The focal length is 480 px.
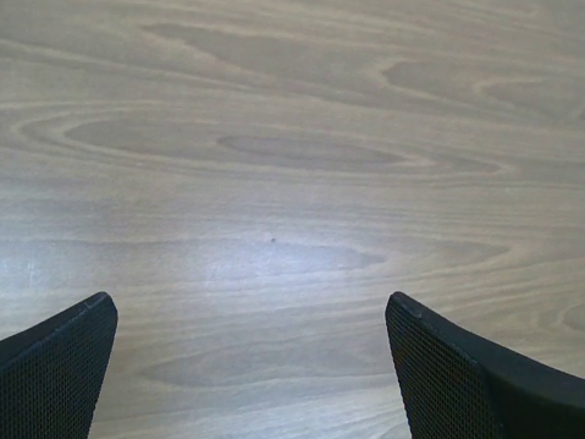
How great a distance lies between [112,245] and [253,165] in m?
0.11

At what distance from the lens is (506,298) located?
16.33 inches

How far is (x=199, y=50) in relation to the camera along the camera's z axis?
0.33 m

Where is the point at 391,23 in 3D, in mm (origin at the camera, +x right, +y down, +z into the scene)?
(82, -163, 410)

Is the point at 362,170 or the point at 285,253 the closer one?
the point at 285,253

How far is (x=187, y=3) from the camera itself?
331 mm

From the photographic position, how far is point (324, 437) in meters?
0.32

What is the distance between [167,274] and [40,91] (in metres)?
0.13

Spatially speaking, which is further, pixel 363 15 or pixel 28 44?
pixel 363 15

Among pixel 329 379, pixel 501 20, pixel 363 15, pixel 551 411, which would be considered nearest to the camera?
pixel 551 411

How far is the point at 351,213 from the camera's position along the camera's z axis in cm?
36.0

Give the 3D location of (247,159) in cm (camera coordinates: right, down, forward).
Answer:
(-3.1, -4.1, 33.0)

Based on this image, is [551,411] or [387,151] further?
[387,151]

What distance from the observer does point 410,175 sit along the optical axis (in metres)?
0.39

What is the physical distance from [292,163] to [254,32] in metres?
0.10

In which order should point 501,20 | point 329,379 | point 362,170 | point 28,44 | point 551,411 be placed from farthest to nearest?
point 501,20 → point 362,170 → point 329,379 → point 28,44 → point 551,411

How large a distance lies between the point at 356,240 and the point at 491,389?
27.7 centimetres

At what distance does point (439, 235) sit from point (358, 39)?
17.0cm

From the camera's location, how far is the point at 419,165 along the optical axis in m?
0.40

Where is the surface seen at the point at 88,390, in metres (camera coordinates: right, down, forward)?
(-0.054, 0.046, 0.122)

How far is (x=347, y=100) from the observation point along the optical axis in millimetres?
376

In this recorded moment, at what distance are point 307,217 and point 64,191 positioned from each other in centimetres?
16.1

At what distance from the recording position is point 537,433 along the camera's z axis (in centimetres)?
6.7
